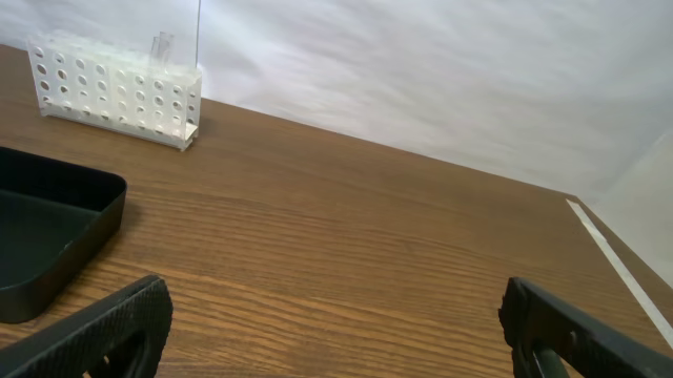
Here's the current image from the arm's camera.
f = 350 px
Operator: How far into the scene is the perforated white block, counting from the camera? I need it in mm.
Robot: The range from the camera to the perforated white block is 415 mm.
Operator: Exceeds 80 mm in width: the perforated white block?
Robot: yes
